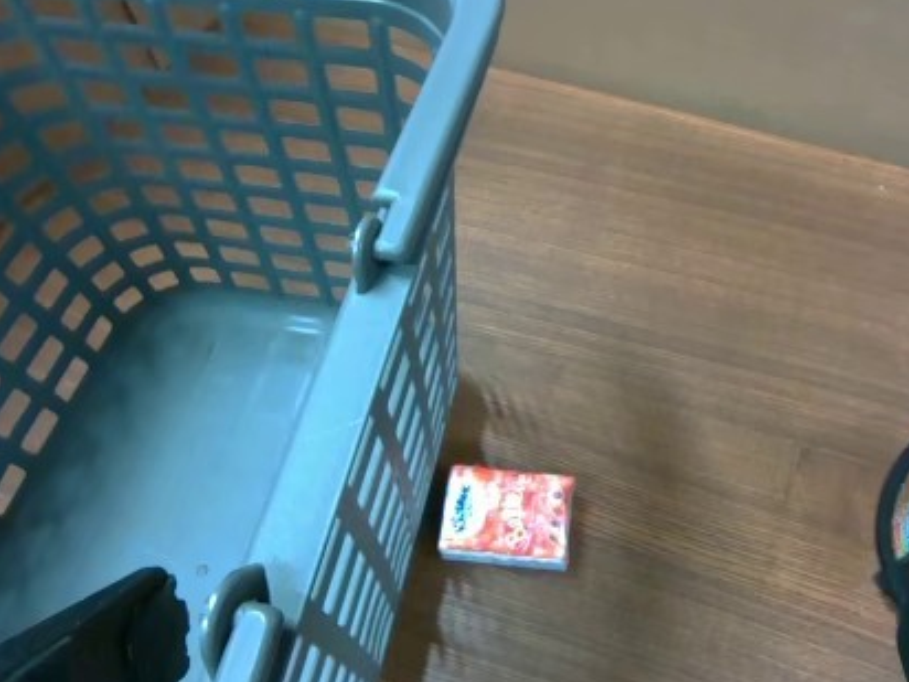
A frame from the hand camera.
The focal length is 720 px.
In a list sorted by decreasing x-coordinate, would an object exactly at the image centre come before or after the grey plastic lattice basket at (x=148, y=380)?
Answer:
before
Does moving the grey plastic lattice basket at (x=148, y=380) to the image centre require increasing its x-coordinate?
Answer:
yes
